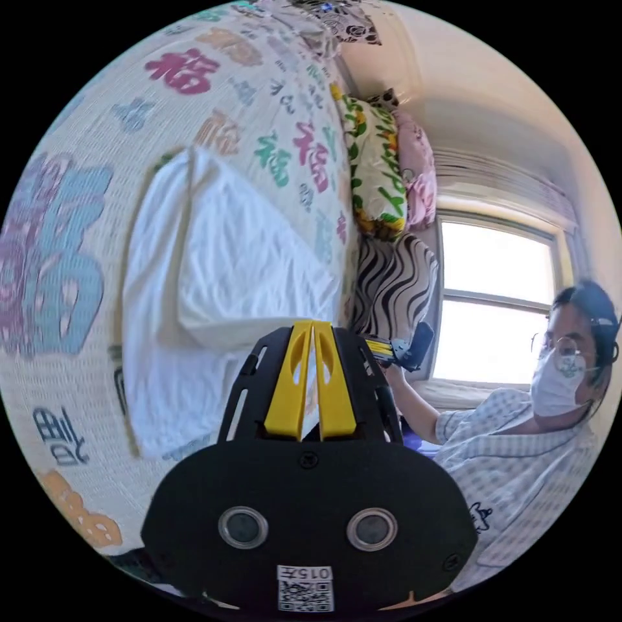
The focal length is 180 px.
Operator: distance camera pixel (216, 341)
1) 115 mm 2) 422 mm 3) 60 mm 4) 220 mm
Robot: 4
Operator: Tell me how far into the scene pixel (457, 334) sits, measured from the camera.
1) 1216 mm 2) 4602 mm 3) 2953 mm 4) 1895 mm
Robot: 1
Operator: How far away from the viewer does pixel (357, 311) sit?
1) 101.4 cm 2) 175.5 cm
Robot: 1
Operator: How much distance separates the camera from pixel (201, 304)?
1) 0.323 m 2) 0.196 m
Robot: 2
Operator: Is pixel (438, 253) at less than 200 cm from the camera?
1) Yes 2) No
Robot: 1
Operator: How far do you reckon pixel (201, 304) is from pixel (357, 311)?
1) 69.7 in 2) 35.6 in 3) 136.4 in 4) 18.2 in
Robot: 2
